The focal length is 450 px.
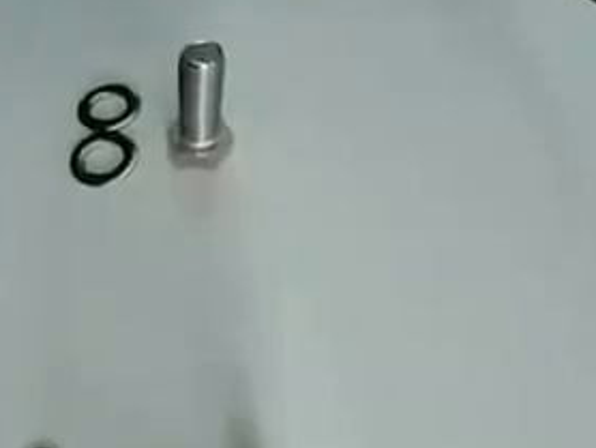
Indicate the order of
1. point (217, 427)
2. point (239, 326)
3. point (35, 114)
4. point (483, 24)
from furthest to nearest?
point (483, 24), point (35, 114), point (239, 326), point (217, 427)

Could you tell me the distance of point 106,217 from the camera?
7.94 inches

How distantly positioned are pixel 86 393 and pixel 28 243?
7.9 centimetres

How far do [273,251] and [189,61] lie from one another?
94mm

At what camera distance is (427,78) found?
298mm

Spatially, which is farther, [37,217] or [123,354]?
[37,217]

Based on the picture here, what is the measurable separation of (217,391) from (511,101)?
29.3 centimetres

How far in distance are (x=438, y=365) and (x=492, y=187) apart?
0.399 feet

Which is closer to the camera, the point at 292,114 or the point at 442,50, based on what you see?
the point at 292,114

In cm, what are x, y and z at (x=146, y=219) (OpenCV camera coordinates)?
(-7.0, -0.4, 20.5)

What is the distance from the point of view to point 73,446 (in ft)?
0.494

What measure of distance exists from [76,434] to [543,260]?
0.875 ft

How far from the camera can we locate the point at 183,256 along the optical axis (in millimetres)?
200

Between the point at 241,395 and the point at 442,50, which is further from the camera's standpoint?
the point at 442,50

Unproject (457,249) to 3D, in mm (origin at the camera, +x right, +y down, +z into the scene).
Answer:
(86, 11, 234)

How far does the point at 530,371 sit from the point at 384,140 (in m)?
0.151

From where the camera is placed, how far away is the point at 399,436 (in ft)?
0.594

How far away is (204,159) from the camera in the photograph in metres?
0.226

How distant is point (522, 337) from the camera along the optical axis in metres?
0.219

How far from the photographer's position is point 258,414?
17.4 cm

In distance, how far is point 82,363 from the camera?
0.168 meters

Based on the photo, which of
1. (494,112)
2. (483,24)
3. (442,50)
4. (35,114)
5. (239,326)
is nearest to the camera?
(239,326)

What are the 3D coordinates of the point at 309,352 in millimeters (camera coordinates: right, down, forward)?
(6, 55, 191)
